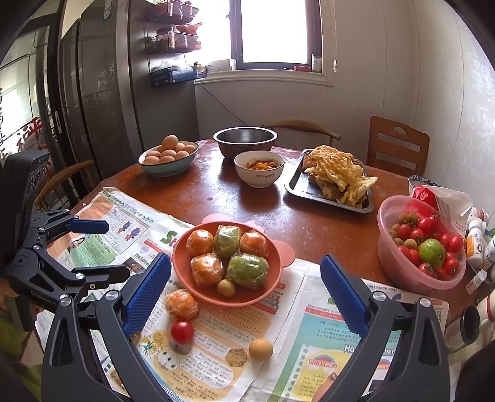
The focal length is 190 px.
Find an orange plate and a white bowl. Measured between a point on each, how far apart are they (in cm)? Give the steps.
Orange plate: pixel (181, 257), depth ≈ 25.7 cm
White bowl: pixel (258, 179), depth ≈ 39.6 cm
Difference in the image plane ≈ 17.7 cm
Depth difference = 39.6 − 25.7 = 13.9 cm
Distance = √(difference in the image plane² + depth difference²) = √(17.7² + 13.9²) = 22.5 cm
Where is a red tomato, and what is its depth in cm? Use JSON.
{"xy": [181, 330], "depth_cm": 16.7}
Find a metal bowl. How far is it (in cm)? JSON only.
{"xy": [253, 137], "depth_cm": 60.6}
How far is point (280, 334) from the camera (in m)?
0.181
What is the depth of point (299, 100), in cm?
101.5
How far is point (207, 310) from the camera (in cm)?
20.8
